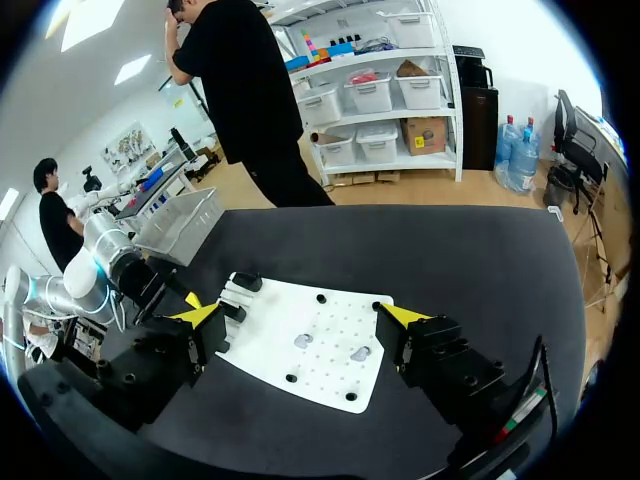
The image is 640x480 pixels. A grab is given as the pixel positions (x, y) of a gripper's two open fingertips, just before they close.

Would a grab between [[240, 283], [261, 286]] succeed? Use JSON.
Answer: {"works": false, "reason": "too_narrow"}

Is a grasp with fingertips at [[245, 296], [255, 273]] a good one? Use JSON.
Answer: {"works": true}

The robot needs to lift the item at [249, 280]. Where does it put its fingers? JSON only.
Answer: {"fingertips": [[246, 297], [254, 272]]}

